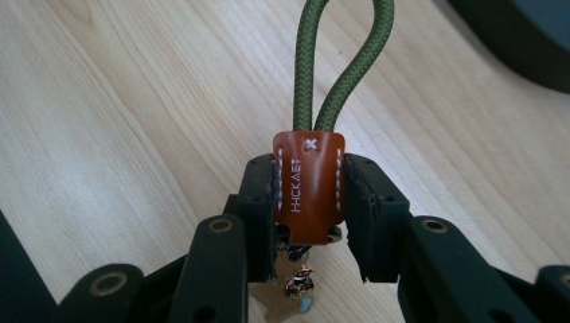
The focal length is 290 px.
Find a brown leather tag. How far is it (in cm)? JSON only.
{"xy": [307, 151], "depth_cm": 8.4}
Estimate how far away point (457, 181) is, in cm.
16.4
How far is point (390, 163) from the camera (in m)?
0.17
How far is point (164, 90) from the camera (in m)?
0.17
